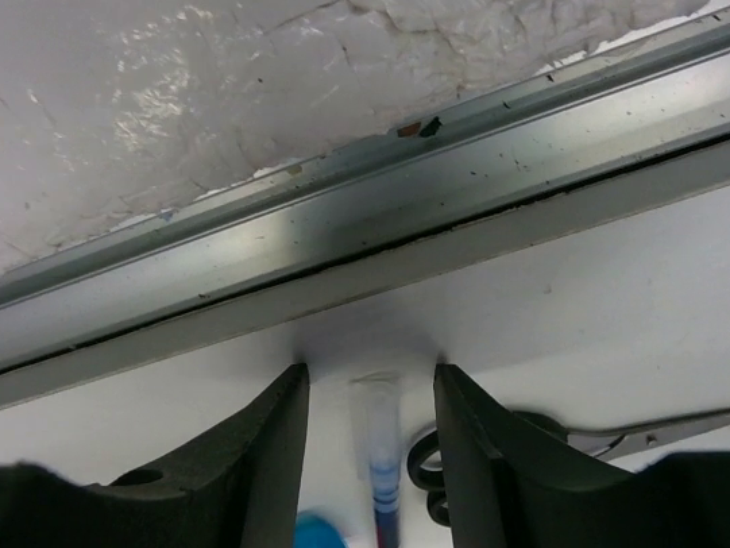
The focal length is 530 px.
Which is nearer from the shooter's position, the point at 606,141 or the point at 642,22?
the point at 642,22

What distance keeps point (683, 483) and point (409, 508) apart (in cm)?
17.1

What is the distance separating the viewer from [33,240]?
0.114 meters

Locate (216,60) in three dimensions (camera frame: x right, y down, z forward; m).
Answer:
(-0.026, -0.037, 0.094)

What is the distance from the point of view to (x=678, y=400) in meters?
0.157

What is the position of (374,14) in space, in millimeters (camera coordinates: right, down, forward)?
(2, -43, 90)

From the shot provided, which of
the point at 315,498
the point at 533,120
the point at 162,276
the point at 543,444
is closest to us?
the point at 543,444

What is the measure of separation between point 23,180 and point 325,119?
6.1 centimetres

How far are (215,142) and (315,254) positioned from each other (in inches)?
1.94

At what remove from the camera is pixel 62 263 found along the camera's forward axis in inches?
5.82

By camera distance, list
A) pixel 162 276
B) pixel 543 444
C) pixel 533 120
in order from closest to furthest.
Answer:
pixel 543 444
pixel 533 120
pixel 162 276

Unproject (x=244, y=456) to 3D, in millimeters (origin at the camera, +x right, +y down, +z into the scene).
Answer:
(-18, 28, 81)

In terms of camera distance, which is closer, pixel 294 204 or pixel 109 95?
pixel 109 95

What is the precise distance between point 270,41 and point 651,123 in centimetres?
8.9

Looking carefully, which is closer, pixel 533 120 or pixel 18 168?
pixel 18 168

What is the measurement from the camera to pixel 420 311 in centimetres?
13.5

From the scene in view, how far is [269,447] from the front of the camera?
0.092m

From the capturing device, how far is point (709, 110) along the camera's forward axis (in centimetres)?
12.0

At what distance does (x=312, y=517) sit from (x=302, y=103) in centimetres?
15.4

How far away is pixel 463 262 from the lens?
0.420ft

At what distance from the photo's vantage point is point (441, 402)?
0.128 m

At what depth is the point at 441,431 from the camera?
0.419 feet

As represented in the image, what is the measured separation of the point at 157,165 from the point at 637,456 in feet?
0.559
